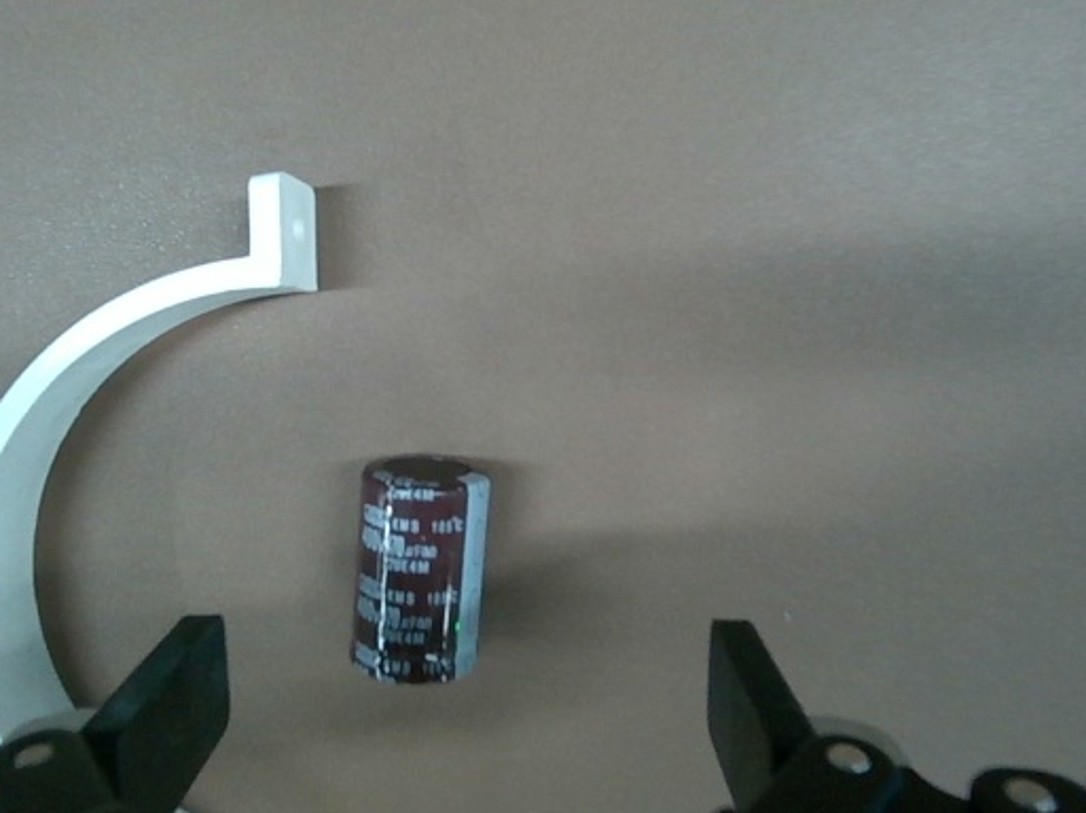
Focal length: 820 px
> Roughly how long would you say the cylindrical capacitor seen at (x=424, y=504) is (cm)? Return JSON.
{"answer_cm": 5.0}
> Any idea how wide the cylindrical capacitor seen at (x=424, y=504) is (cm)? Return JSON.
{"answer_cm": 2.8}
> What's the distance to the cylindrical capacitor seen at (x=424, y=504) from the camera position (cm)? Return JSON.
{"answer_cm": 17.9}
